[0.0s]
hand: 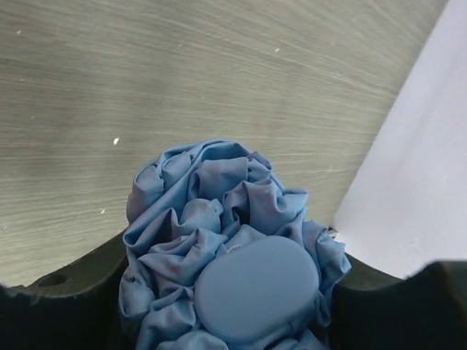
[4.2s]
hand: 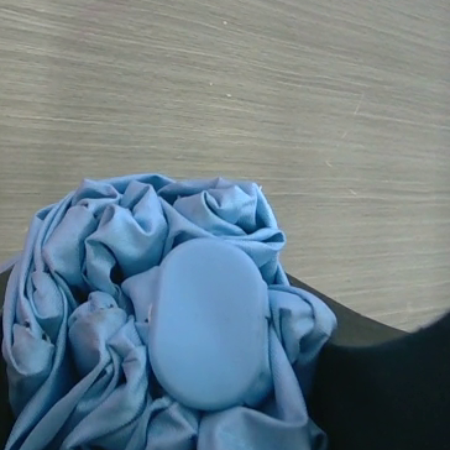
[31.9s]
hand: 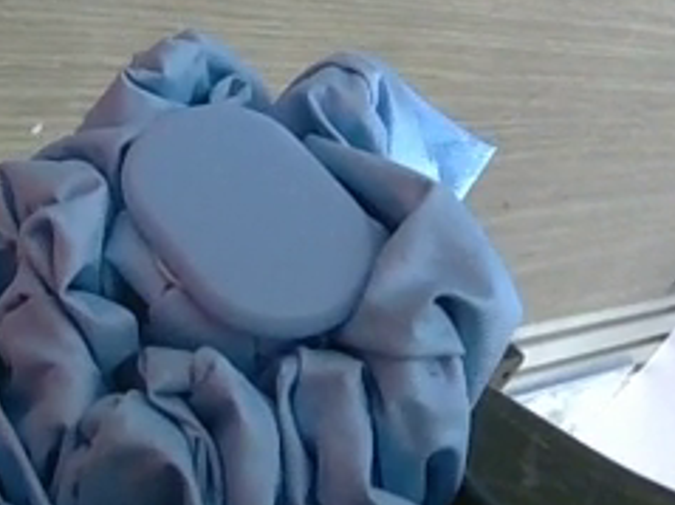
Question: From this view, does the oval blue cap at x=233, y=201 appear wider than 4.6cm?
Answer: nope

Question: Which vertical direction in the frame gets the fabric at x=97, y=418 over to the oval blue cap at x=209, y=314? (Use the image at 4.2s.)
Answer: up

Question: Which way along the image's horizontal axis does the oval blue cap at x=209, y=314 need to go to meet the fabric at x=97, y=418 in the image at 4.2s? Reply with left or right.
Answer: left

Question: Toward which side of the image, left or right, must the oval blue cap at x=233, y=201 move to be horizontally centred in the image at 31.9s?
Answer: right

